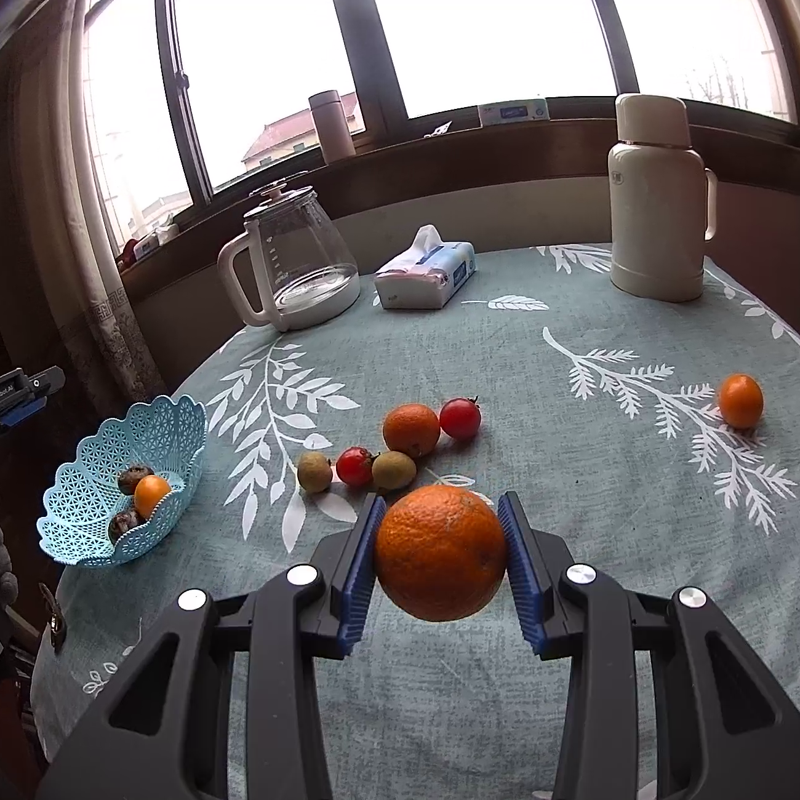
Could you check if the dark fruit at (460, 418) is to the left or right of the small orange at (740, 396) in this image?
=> Left
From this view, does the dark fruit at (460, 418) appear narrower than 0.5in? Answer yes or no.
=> No
